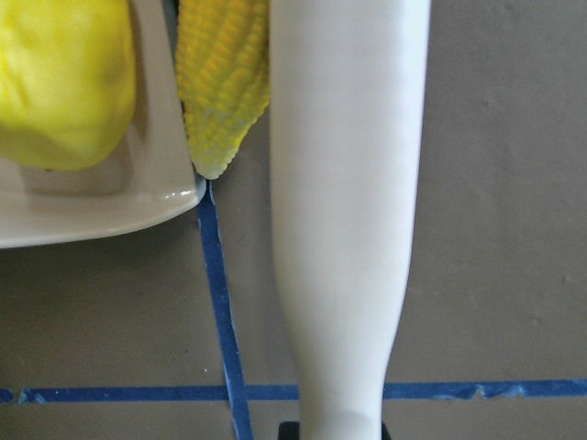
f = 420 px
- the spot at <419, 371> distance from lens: 22.0 centimetres
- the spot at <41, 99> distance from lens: 14.2 centimetres
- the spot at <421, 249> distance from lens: 20.1 centimetres
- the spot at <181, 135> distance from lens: 19.1 centimetres
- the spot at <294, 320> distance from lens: 10.3 centimetres
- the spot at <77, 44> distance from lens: 14.2 centimetres
